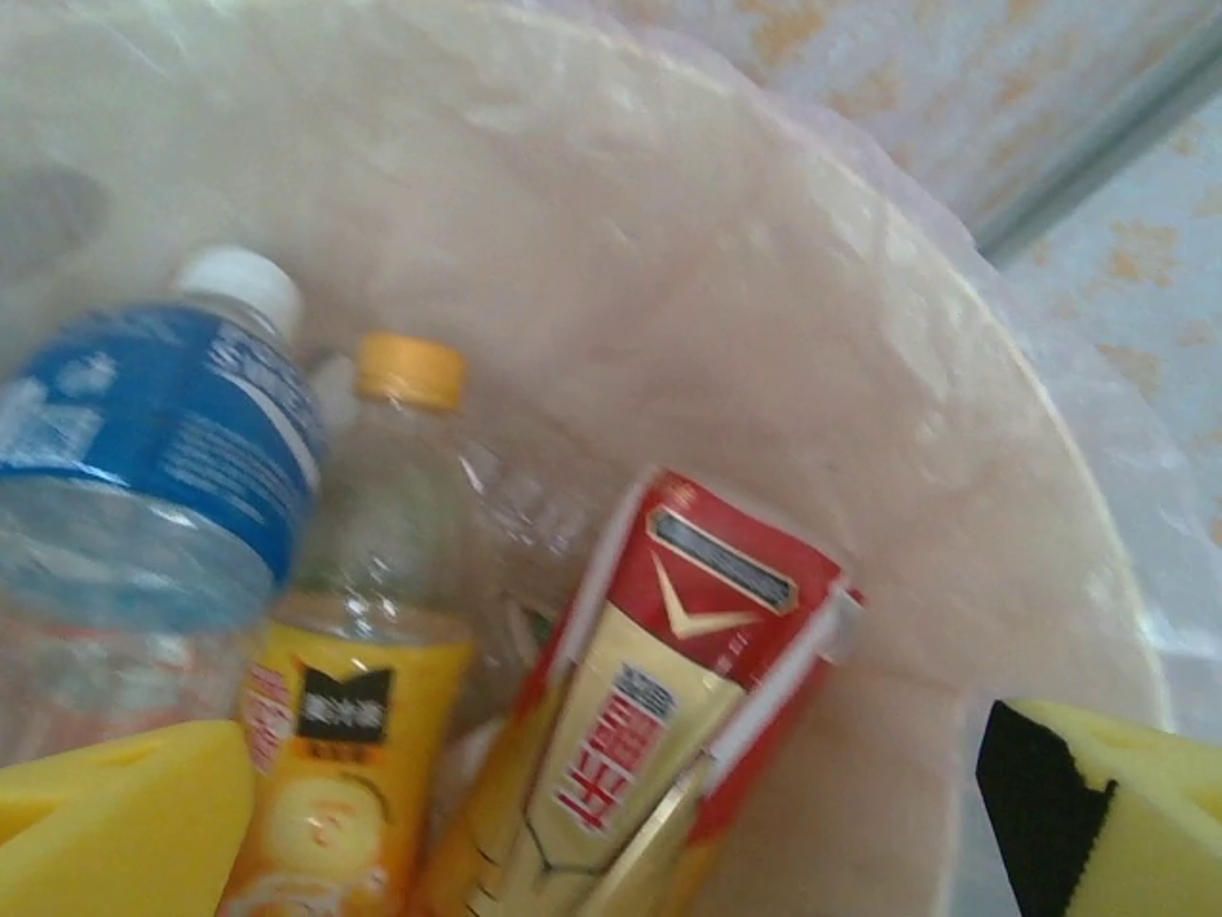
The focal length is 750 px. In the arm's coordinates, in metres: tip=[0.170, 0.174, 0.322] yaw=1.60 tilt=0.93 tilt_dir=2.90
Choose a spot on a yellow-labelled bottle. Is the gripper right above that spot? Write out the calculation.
Yellow-labelled bottle: pixel (354, 717)
Spot straight below the gripper: (471, 771)
Offset right in the picture: about -0.030 m
Offset up in the picture: about 0.013 m
Picture right, in the arm's axes = (cos(yaw), sin(yaw)) = (cos(1.60), sin(1.60)) = (-0.029, 1.000)
Picture up, in the arm's axes = (-sin(yaw), cos(yaw)) = (-1.000, -0.029)
Move = offset right * picture right + offset up * picture up = -0.030 * (-0.029, 1.000) + 0.013 * (-1.000, -0.029) = (-0.012, -0.030) m
Goal = tip + move = (0.170, 0.174) + (-0.012, -0.030) = (0.158, 0.144) m
Distance to move = sqrt((-0.012)^2 + (-0.030)^2) = 0.032 m
Lined up (within 0.02 m)? 0.032 >= 0.02, so no
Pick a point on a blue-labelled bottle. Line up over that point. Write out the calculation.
Blue-labelled bottle: pixel (163, 469)
Spot straight below the gripper: (471, 771)
Offset right in the picture: about -0.068 m
Offset up in the picture: about 0.047 m
Picture right, in the arm's axes = (cos(yaw), sin(yaw)) = (cos(1.60), sin(1.60)) = (-0.029, 1.000)
Picture up, in the arm's axes = (-sin(yaw), cos(yaw)) = (-1.000, -0.029)
Move = offset right * picture right + offset up * picture up = -0.068 * (-0.029, 1.000) + 0.047 * (-1.000, -0.029) = (-0.045, -0.069) m
Goal = tip + move = (0.170, 0.174) + (-0.045, -0.069) = (0.125, 0.105) m
Distance to move = sqrt((-0.045)^2 + (-0.069)^2) = 0.082 m
Already lined up (within 0.02 m)? 0.082 >= 0.02, so no
